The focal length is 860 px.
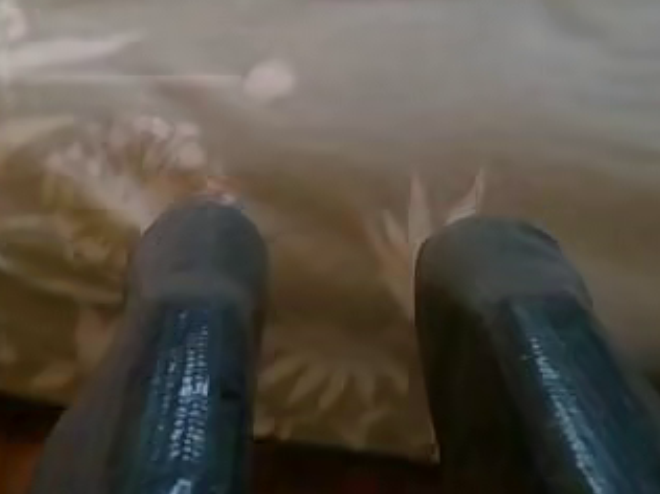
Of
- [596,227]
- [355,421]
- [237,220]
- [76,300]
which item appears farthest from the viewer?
[355,421]

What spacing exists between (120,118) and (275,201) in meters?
0.079

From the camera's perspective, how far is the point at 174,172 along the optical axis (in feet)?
1.171

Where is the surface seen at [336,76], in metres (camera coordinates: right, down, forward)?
(0.002, -0.073, 0.359)

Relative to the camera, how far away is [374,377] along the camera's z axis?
0.421m

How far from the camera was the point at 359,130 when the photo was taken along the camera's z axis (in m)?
0.350

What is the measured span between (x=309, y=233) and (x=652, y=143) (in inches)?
5.59

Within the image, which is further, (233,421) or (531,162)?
(531,162)

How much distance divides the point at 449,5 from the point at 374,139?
2.90 inches

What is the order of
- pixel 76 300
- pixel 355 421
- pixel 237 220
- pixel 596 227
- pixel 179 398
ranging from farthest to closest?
pixel 355 421 → pixel 76 300 → pixel 596 227 → pixel 237 220 → pixel 179 398

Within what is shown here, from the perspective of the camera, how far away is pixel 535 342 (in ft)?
0.226

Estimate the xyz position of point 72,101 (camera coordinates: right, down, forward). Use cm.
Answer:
(-11.5, -6.5, 36.5)

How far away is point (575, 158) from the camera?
34.0 centimetres

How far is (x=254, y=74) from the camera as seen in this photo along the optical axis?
1.187 ft

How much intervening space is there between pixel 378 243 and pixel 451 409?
0.858ft

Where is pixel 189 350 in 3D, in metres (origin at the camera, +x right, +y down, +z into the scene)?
(-0.011, 0.008, 0.067)

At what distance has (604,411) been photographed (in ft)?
0.209

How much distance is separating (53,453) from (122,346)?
1.0 cm

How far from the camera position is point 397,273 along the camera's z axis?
13.80 inches

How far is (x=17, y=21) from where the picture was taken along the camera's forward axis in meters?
0.380

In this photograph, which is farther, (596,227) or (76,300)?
(76,300)

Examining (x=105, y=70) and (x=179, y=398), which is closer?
(x=179, y=398)

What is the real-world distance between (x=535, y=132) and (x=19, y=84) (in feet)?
0.742
